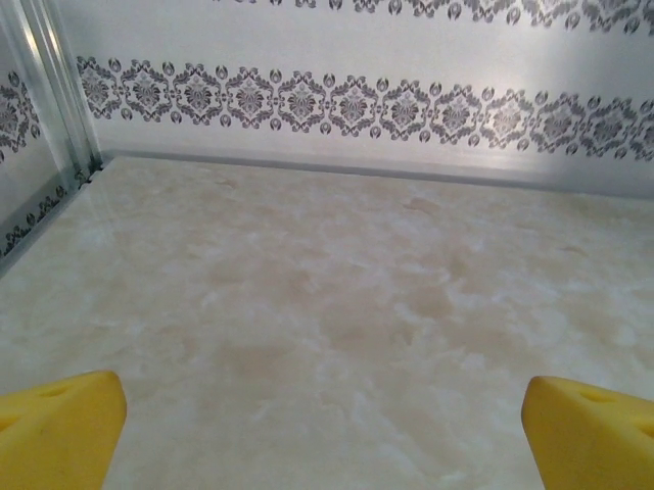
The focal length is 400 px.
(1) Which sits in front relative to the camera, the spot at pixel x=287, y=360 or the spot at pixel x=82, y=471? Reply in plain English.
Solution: It looks like the spot at pixel x=82, y=471 is nearer.
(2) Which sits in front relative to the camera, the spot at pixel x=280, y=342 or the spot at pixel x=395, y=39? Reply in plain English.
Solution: It looks like the spot at pixel x=280, y=342 is nearer.
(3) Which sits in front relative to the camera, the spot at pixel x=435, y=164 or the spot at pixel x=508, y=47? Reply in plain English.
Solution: It looks like the spot at pixel x=508, y=47 is nearer.
